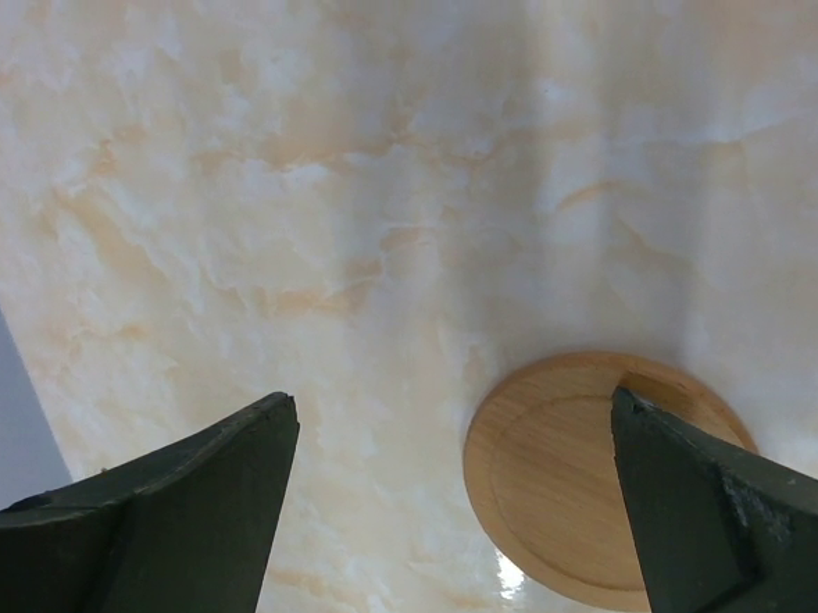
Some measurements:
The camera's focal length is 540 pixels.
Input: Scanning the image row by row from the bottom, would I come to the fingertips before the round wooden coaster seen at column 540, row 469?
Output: no
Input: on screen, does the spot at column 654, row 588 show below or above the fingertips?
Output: below
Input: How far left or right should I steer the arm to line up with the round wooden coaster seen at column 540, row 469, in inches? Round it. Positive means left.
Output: -1
